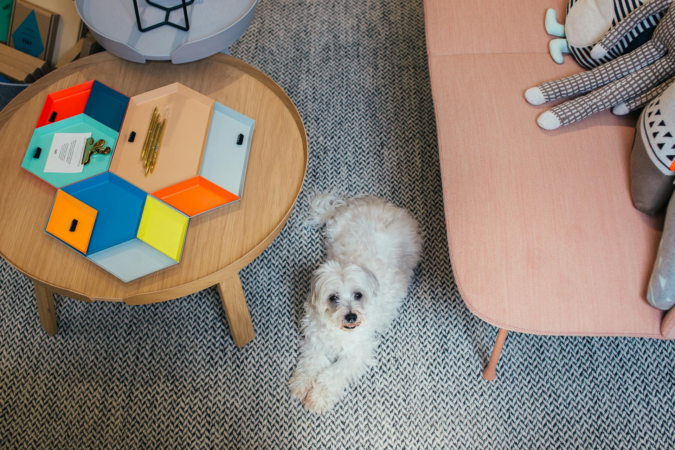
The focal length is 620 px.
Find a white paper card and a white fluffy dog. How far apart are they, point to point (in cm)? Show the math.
White paper card: pixel (66, 153), depth ≈ 128.6 cm
White fluffy dog: pixel (352, 293), depth ≈ 133.2 cm
Gap in the image plane ≈ 66.8 cm
Depth gap = 133.2 − 128.6 = 4.6 cm
Total distance = √(gap in the image plane² + depth gap²) = √(66.8² + 4.6²) = 67.0 cm
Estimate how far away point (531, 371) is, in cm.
146.7
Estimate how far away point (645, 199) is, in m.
1.23
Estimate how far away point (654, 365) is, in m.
1.46
